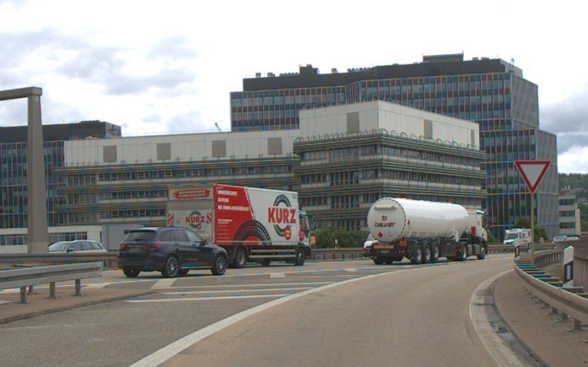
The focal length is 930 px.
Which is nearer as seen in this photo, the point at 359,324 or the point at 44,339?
the point at 44,339

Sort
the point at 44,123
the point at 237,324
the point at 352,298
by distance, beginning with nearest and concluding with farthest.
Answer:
1. the point at 237,324
2. the point at 352,298
3. the point at 44,123

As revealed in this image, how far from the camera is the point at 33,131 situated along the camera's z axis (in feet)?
125

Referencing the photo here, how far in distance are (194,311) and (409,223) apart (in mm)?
31902

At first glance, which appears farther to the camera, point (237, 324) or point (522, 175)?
point (522, 175)

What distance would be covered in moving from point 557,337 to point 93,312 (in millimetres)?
8619

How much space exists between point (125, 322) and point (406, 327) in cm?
464

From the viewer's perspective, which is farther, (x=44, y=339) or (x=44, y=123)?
(x=44, y=123)

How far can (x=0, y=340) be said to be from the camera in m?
12.9

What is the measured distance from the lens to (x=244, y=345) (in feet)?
41.4

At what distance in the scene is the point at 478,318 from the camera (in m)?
16.8

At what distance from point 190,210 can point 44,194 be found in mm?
5953

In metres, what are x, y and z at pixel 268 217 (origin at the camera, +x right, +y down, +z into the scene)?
(-1.21, 1.55, 44.09)

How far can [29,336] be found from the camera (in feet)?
44.0

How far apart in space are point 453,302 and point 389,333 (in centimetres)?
663

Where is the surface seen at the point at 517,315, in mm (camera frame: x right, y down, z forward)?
(3994, 2250, 16470)

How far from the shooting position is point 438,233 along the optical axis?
5230 centimetres

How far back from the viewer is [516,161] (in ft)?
70.1

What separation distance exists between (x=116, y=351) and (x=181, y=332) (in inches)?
90.9

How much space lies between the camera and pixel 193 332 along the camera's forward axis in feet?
46.7

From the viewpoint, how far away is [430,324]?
51.7 ft

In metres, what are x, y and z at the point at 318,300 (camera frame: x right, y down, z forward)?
(0.55, 2.48, 20.48)

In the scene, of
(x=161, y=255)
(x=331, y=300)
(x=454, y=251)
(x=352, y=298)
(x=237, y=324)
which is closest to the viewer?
(x=237, y=324)
